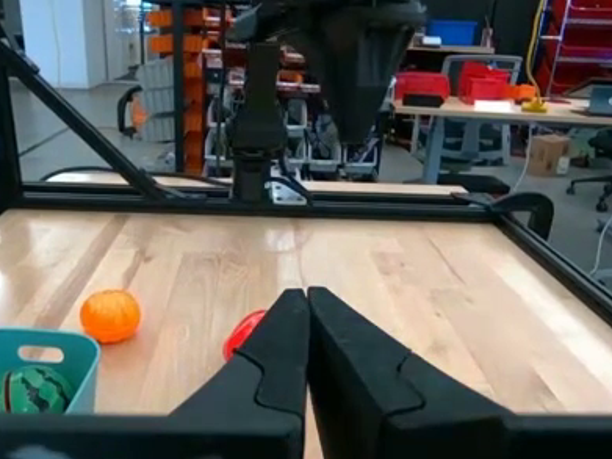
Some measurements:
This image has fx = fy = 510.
The spot at pixel (x=567, y=165) nearer to the lens than the spot at pixel (x=378, y=148)? True or false?
False
Could you estimate how far the spot at pixel (x=102, y=364) is from the camera in meters? Round it. Use a full sentence.
The picture puts the spot at pixel (x=102, y=364) at a depth of 0.41 m.
how far is it the spot at pixel (x=113, y=66) to the spot at pixel (x=564, y=270)
I need it in meters. Round it. Use a full sentence.
A string stretched from the spot at pixel (x=113, y=66) to the spot at pixel (x=564, y=270) would measure 5.17 m.
Depth to the spot at pixel (x=113, y=66), please. I need it in meters. Round it. Use a full sentence.
The z-distance from the camera to the spot at pixel (x=113, y=66) is 4.95 m.
What's the depth of the spot at pixel (x=196, y=274) in this frame in meters? Round it. Use a full sentence.
The spot at pixel (x=196, y=274) is at a depth of 0.56 m.
